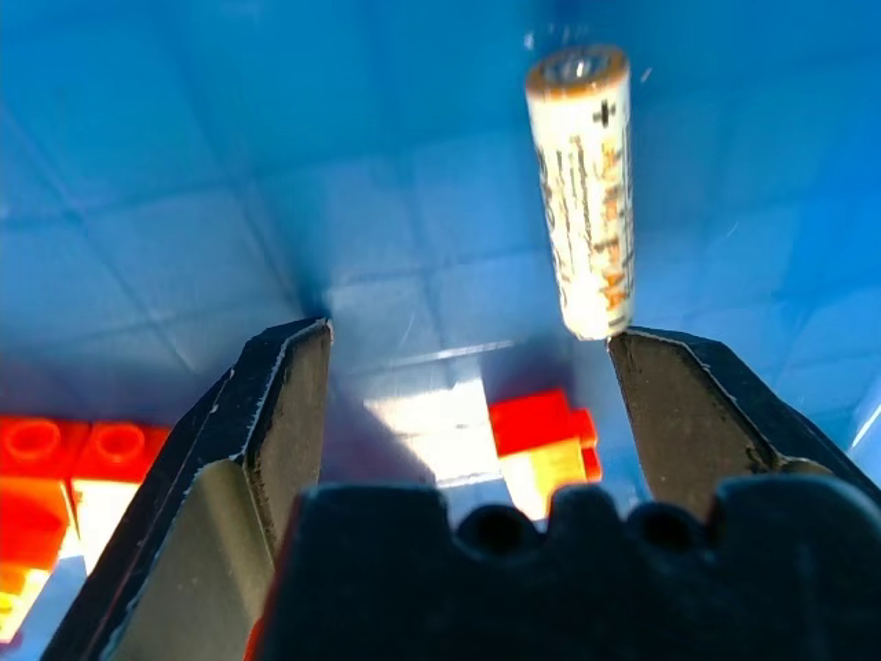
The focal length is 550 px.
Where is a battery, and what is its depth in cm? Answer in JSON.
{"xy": [580, 86], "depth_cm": 6.9}
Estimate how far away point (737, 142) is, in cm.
9.0
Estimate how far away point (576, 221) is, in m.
0.084
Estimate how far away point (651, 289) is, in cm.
11.3
